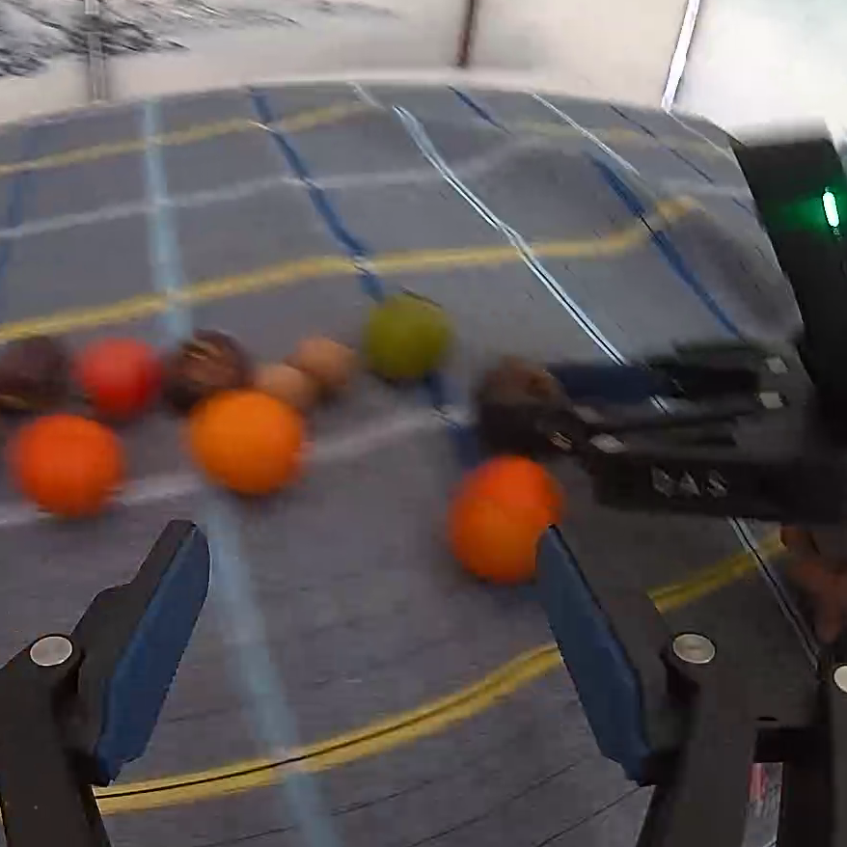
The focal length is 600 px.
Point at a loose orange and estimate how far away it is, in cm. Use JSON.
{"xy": [499, 518], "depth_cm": 17.1}
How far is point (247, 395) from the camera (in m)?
0.202
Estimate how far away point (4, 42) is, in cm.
49.4
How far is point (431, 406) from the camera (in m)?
0.243
